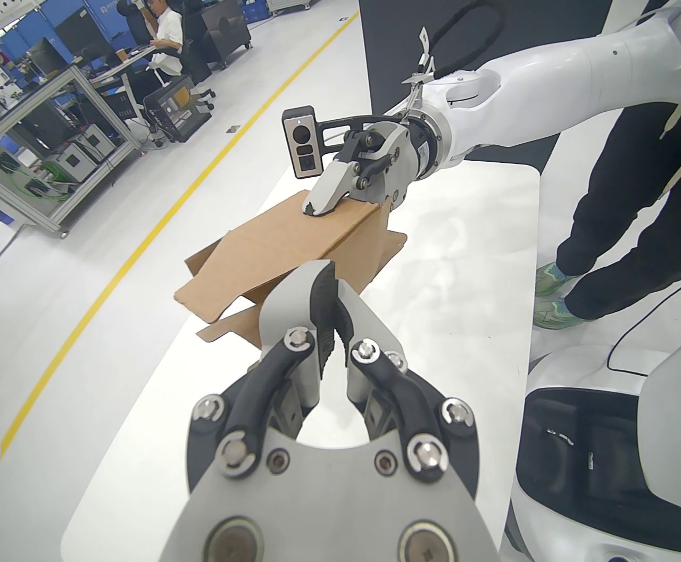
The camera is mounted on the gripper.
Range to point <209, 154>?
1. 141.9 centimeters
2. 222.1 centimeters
2. 222.1 centimeters
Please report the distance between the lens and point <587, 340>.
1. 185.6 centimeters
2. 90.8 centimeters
2. 90.8 centimeters
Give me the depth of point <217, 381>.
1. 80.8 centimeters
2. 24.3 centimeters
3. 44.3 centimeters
3. 44.3 centimeters
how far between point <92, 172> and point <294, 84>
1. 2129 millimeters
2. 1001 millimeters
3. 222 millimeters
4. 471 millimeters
1. 2129 millimeters
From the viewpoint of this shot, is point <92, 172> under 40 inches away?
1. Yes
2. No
2. No
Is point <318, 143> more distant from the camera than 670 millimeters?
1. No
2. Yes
1. No
